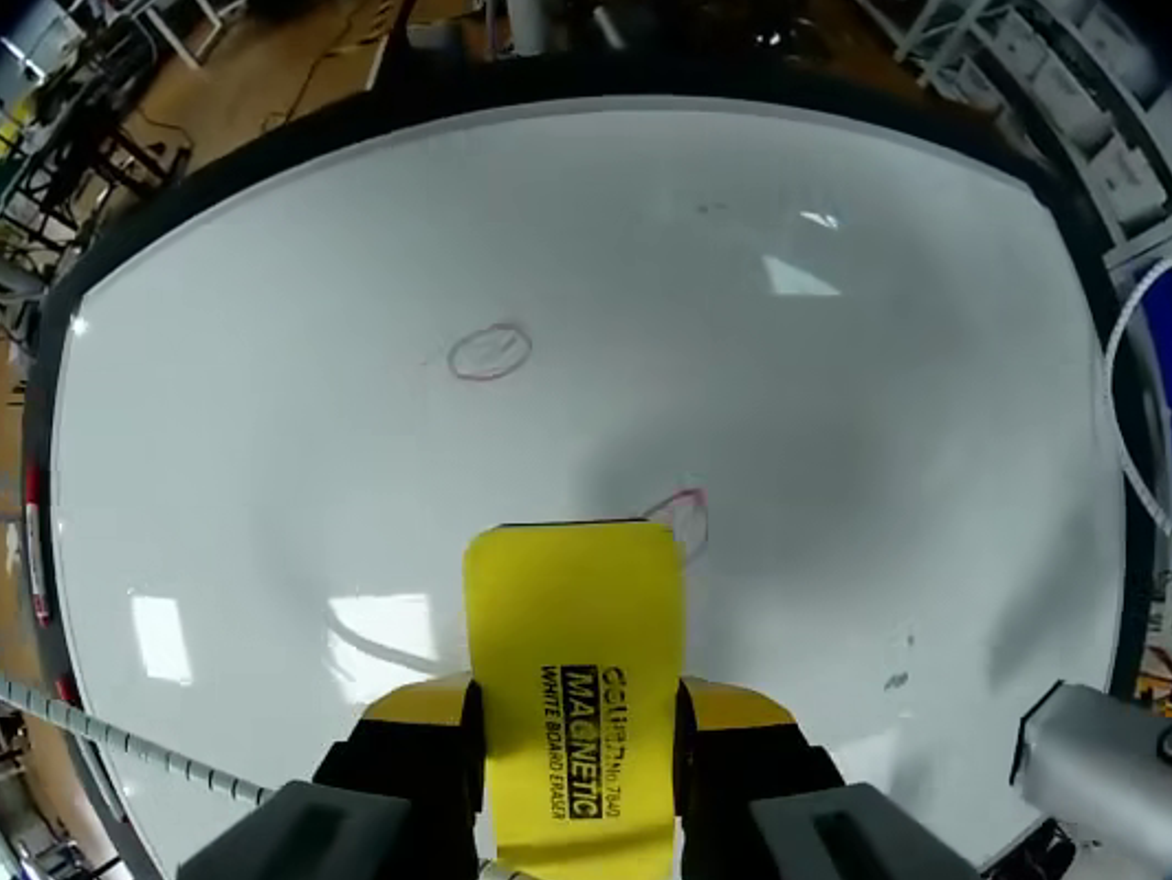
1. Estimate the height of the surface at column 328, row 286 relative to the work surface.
0 millimeters
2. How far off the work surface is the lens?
182 millimeters
